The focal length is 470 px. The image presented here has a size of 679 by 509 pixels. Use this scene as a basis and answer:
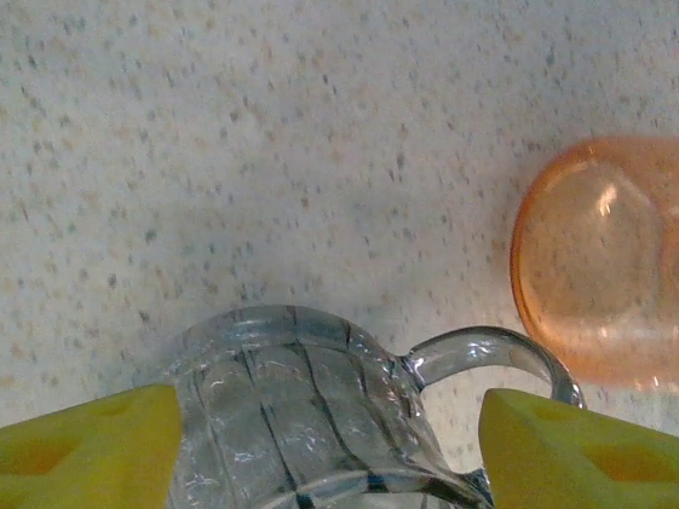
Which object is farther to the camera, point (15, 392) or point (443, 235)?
point (443, 235)

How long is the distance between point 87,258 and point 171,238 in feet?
0.087

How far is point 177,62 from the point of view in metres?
0.153

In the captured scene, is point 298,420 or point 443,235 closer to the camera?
point 298,420

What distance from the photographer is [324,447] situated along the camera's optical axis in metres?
0.104

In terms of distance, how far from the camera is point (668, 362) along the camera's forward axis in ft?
0.761

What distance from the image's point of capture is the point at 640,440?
7.1cm

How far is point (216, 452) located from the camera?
11.0 centimetres

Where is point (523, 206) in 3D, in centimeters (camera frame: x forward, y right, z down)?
(18.7, 7.2, -1.9)

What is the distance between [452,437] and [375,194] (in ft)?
0.338

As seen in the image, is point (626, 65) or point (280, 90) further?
point (626, 65)

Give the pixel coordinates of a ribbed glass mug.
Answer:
(287, 392)

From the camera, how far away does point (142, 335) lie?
6.04 inches

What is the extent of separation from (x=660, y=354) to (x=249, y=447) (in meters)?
0.212

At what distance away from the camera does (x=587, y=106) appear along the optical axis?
0.689 ft

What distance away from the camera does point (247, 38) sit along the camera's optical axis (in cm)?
16.0

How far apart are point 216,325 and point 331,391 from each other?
0.052 meters

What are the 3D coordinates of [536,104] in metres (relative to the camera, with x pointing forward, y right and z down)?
(0.201, 0.084, -0.064)
